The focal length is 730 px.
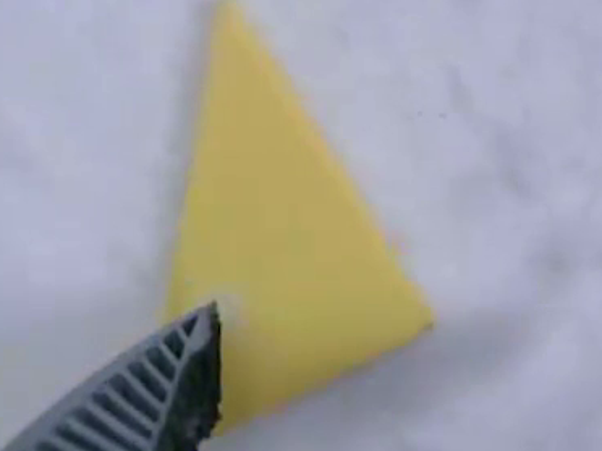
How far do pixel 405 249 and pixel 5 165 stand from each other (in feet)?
0.261

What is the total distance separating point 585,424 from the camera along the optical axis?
15.8 cm

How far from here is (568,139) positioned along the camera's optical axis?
133mm

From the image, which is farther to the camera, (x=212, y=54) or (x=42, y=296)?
(x=42, y=296)

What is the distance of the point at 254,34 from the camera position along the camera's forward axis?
4.94 inches

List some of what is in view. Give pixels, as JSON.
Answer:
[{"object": "yellow triangle", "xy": [280, 236]}]

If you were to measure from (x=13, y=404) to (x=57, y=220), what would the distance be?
1.96 inches

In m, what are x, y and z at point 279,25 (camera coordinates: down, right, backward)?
(-0.035, -0.004, -0.126)

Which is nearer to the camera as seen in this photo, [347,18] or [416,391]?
[347,18]

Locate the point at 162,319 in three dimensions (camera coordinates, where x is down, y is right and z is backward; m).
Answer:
(0.020, -0.029, -0.153)

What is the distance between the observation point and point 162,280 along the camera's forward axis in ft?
0.489

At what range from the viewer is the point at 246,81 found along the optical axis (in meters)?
0.126

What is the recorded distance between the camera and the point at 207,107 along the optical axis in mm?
128

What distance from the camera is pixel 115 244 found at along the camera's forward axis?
0.479 feet

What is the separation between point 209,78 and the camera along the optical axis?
12.8 centimetres

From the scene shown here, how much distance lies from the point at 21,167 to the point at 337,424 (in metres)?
0.086
